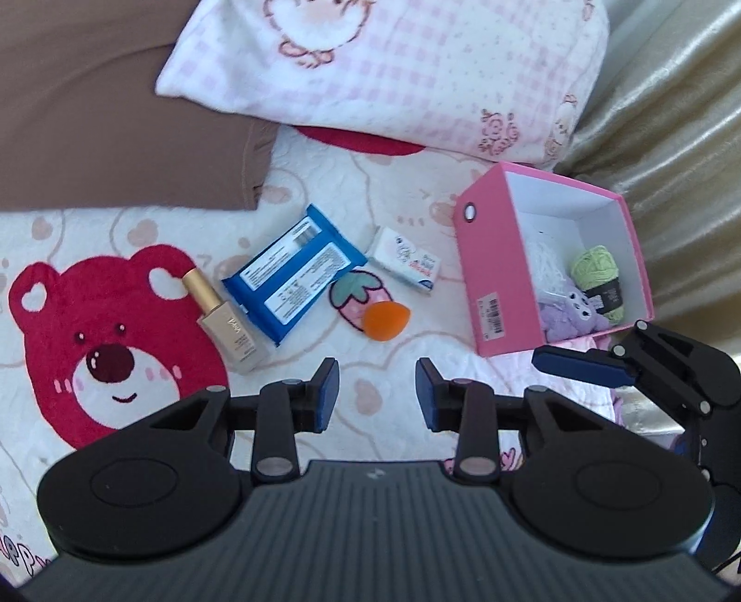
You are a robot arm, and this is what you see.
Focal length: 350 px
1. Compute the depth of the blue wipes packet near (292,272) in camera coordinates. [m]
About 0.333 m
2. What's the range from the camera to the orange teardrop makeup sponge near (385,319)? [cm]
About 34.0 cm
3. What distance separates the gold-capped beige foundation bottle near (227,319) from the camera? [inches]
About 11.6 in
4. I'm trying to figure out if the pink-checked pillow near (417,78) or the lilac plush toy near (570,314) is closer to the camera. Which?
The pink-checked pillow
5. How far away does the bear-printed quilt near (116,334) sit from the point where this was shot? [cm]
About 26.5 cm
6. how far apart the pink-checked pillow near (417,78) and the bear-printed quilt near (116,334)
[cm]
About 41.9 cm
